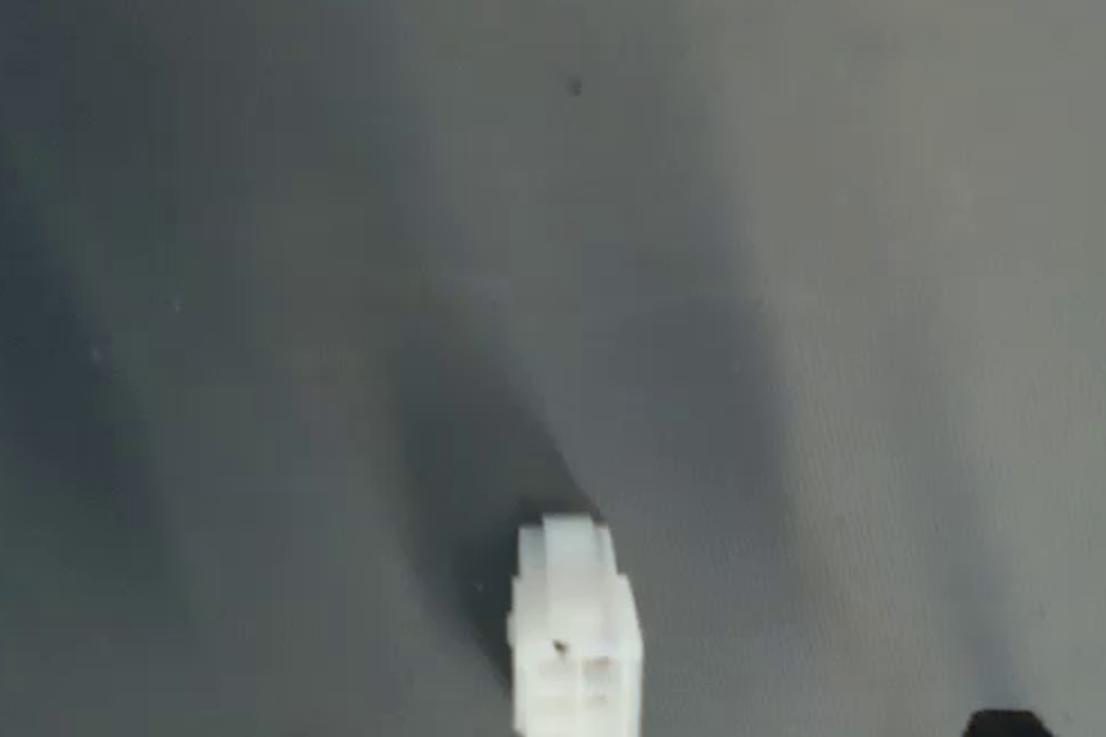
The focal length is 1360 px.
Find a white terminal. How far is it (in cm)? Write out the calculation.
Pixel: (573, 686)
Edges: (515, 685), (641, 682)
Size in pixels = √((641 − 515)² + (685 − 682)²) = 126 px
Physical size ≈ 1.2 cm
Distance from the camera = focal length × physical size ÷ size in pixels = 1360 × 1.2 ÷ 126 = 13.0 cm
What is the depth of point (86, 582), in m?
0.146
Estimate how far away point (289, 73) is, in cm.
12.4
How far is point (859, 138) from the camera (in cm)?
12.9
